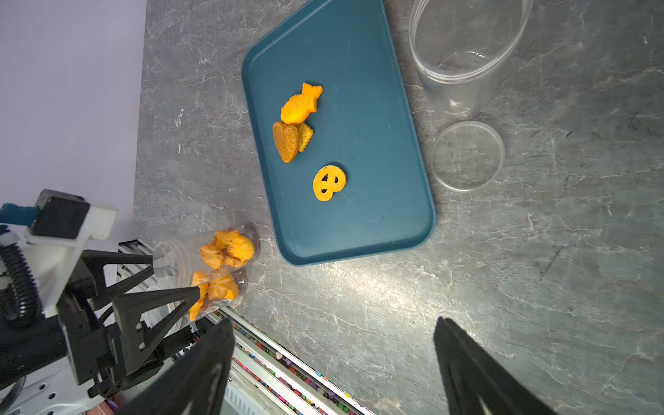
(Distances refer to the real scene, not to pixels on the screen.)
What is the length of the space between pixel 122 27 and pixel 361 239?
61.6 centimetres

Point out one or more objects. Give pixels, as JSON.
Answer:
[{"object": "empty jar", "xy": [463, 47]}]

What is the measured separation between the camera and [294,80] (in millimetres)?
325

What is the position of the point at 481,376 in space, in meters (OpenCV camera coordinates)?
(0.041, 0.045, 0.064)

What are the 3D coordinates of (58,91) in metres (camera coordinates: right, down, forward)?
(-0.502, -0.187, 0.423)

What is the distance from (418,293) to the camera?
0.27 m

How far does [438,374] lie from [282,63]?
42.1 centimetres

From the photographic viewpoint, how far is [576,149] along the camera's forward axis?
20.1 cm

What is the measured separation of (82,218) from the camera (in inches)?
7.64

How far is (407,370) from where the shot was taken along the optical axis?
0.916ft

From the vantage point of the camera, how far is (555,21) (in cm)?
20.3

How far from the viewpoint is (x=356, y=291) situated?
0.995ft

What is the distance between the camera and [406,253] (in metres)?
0.27

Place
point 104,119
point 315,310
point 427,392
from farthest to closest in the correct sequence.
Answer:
point 104,119
point 315,310
point 427,392

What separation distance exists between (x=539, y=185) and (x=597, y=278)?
86mm

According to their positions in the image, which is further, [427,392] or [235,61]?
[235,61]

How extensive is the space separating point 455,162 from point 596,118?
0.358 feet

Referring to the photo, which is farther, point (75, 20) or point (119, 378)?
point (75, 20)
